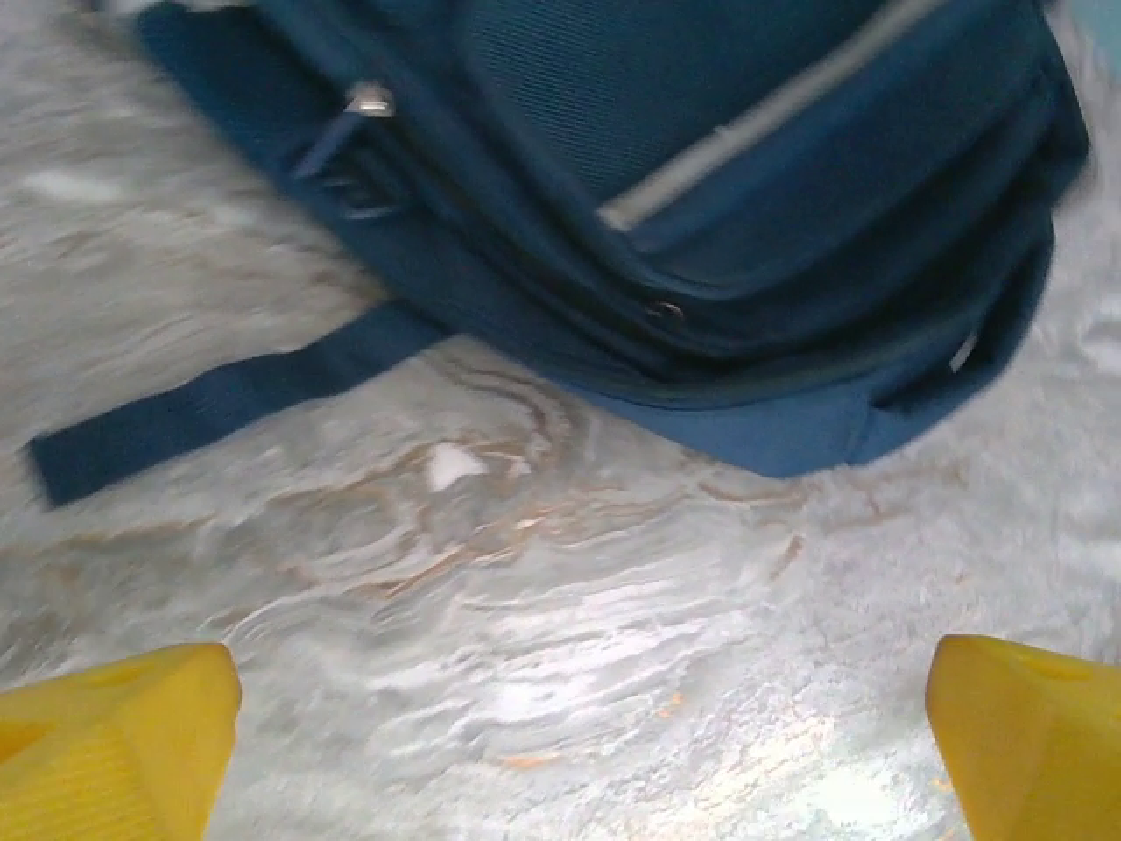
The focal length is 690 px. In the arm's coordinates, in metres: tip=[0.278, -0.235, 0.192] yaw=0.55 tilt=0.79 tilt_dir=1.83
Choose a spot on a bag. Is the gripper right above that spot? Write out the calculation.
Bag: at (754, 219)
Where the gripper would land: (451, 655)
Offset right in the image: about 0.095 m
Offset up in the image: about 0.152 m
Image right, in the arm's axes = (cos(yaw), sin(yaw)) = (cos(0.55), sin(0.55)) = (0.853, 0.523)
Image up, in the arm's axes = (-sin(yaw), cos(yaw)) = (-0.523, 0.853)
Move = offset right * image right + offset up * image up = 0.095 * (0.853, 0.523) + 0.152 * (-0.523, 0.853) = (0.002, 0.179) m
Goal = tip + move = (0.278, -0.235) + (0.002, 0.179) = (0.280, -0.056) m
Distance to move = sqrt(0.002^2 + 0.179^2) = 0.179 m
Lined up (within 0.02 m)? 0.179 >= 0.02, so no
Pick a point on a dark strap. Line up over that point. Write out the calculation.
Dark strap: at (79, 459)
Where the gripper would land: (451, 655)
Offset right in the image: about -0.132 m
Offset up in the image: about 0.064 m
Image right, in the arm's axes = (cos(yaw), sin(yaw)) = (cos(0.55), sin(0.55)) = (0.853, 0.523)
Image up, in the arm's axes = (-sin(yaw), cos(yaw)) = (-0.523, 0.853)
Move = offset right * image right + offset up * image up = -0.132 * (0.853, 0.523) + 0.064 * (-0.523, 0.853) = (-0.146, -0.014) m
Goal = tip + move = (0.278, -0.235) + (-0.146, -0.014) = (0.132, -0.249) m
Distance to move = sqrt((-0.146)^2 + (-0.014)^2) = 0.147 m
Lined up before moving (within 0.02 m)? 0.147 >= 0.02, so no
